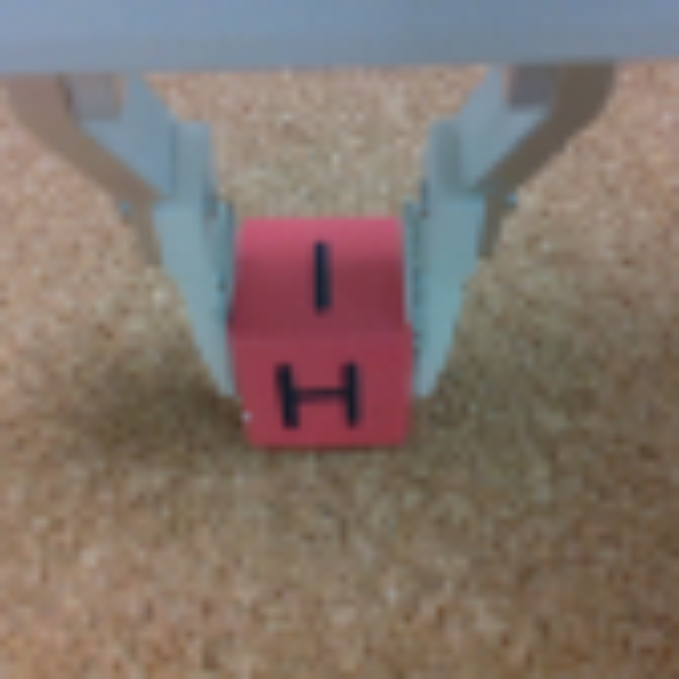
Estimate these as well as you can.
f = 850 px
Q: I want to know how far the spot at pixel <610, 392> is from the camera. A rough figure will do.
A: 19 centimeters
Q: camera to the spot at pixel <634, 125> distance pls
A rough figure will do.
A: 25 centimeters
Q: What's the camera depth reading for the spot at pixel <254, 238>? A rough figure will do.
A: 17 centimeters
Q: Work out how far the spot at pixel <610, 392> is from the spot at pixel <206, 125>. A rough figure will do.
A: 15 centimeters
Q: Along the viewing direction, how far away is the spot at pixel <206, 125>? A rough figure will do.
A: 26 centimeters
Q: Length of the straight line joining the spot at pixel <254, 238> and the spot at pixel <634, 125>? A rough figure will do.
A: 14 centimeters
